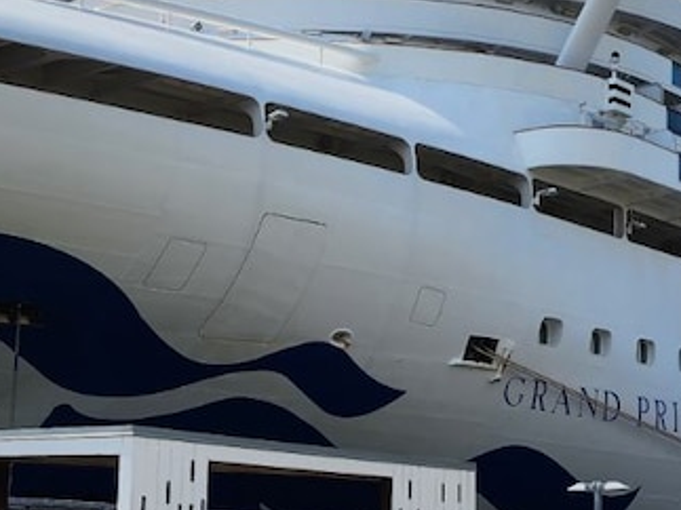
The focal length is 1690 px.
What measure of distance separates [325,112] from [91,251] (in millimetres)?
3430

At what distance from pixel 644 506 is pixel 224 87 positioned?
10.4 m

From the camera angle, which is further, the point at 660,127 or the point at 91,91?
the point at 660,127

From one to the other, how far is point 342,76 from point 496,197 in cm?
317

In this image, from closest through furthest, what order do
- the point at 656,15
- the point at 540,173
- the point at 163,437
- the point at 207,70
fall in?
the point at 163,437, the point at 207,70, the point at 540,173, the point at 656,15

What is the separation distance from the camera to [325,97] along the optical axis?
19.2 m

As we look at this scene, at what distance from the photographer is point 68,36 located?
1697 cm

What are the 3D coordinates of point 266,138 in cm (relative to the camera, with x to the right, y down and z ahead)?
(-79, -126, 1818)

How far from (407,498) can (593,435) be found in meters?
11.1

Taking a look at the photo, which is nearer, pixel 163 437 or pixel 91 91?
pixel 163 437

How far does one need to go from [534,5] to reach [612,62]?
4.97ft

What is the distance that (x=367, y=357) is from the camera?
1957 centimetres

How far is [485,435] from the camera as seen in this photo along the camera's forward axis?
2159cm

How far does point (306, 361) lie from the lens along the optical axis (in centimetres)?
1908

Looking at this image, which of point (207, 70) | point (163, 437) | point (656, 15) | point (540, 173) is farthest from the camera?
point (656, 15)

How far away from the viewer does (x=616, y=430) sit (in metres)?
22.9

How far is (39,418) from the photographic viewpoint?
17867 millimetres

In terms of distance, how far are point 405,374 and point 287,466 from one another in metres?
9.45

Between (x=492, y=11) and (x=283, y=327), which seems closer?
(x=283, y=327)

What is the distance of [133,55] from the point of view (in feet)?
56.9

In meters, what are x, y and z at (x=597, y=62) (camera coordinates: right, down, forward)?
(3.95, -2.97, 25.72)

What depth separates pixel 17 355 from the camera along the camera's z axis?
17.2 metres

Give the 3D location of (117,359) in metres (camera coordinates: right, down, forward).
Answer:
(-2.34, 1.09, 17.80)
